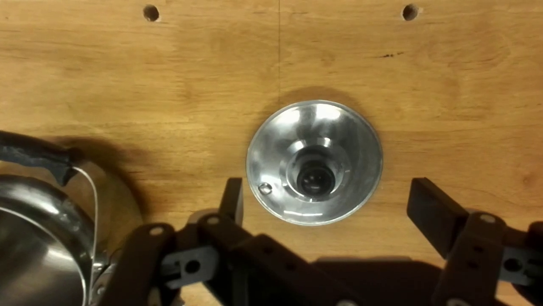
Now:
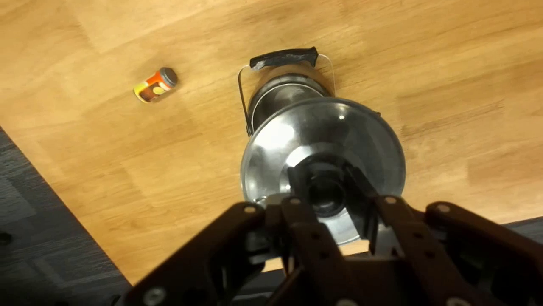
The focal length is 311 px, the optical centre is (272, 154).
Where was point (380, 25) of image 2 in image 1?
[240, 137]
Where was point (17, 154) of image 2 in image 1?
out of view
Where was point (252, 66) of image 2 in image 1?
out of view
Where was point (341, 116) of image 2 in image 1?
moved
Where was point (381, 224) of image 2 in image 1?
on the gripper
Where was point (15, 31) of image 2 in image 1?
out of view
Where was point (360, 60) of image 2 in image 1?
[202, 180]
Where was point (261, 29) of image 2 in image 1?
[32, 76]
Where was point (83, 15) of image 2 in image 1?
out of view
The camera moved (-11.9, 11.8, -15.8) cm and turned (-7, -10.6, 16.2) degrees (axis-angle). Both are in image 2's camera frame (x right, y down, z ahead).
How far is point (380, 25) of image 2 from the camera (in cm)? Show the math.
In image 1: (240, 137)
Lens distortion: small
With the camera's turn undone = (240, 137) rotated by (7, 10.6, -16.2) degrees = (288, 101)
Parallax in x = 288 − 380 = -92 px
Pixels from centre = 288 − 272 = 16 px
Depth = (focal length × move right − pixels from centre × move ahead) ÷ parallax = (311 × (-11.9) − 16 × (-15.8)) ÷ (-92) = (-3700.9 − (-252.8)) ÷ (-92) = -3448.1 ÷ (-92) = 37.5 cm
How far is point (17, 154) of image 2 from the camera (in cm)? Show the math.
In image 1: out of view, so can't triangulate
Depth by eye ≈ 149.7 cm
